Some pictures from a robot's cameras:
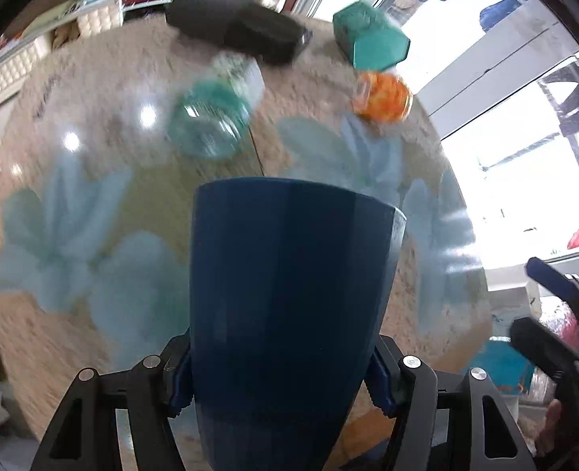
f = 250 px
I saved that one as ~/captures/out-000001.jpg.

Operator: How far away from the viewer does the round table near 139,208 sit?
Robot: 17.5 cm
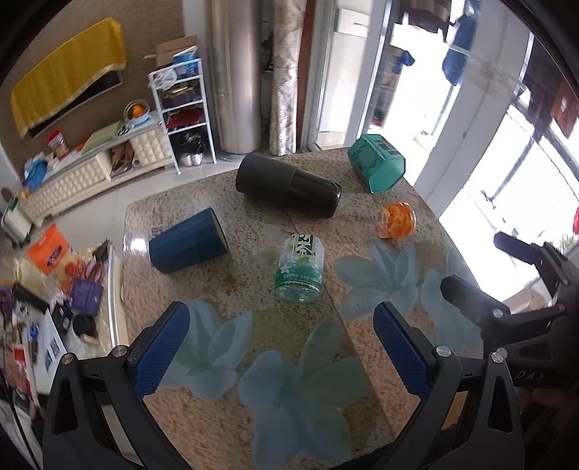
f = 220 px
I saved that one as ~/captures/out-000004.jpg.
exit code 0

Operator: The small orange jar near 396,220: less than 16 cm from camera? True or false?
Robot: false
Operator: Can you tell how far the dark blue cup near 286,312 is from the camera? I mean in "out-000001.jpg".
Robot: 5.4 cm
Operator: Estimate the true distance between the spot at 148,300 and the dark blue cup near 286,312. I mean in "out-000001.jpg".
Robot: 15.7 cm
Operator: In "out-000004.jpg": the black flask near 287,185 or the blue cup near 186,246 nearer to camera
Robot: the blue cup
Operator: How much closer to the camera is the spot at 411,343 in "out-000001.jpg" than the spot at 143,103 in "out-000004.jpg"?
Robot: 96.3 cm
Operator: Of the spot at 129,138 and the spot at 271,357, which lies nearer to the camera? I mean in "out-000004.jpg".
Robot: the spot at 271,357
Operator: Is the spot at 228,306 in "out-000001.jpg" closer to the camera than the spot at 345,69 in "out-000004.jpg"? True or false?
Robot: true
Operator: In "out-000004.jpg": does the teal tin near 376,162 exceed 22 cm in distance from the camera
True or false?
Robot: true
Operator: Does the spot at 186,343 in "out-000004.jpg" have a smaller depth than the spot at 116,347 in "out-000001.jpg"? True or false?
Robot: false
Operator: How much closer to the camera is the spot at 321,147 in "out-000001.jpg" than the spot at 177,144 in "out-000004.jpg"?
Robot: 123.5 cm
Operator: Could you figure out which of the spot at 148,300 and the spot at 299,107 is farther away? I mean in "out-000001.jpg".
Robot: the spot at 299,107
